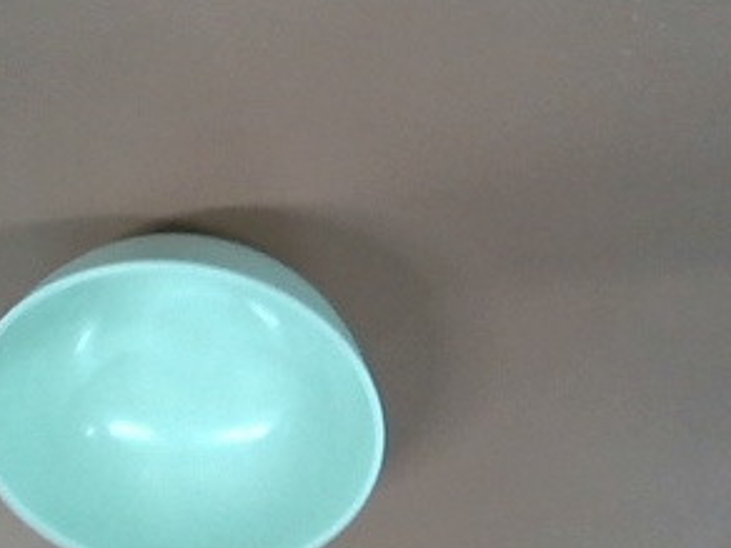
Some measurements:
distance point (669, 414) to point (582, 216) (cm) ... 9.9
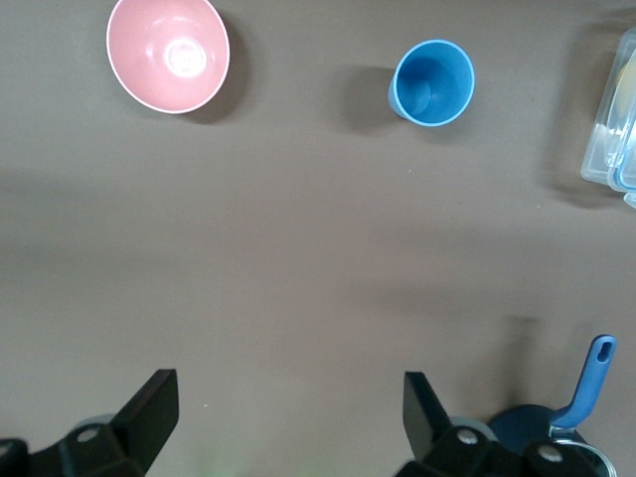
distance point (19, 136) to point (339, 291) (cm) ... 47.8
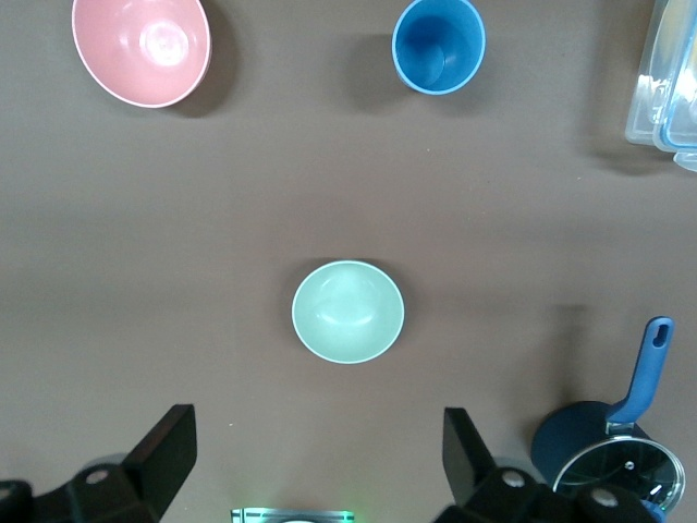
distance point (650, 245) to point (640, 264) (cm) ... 2.6
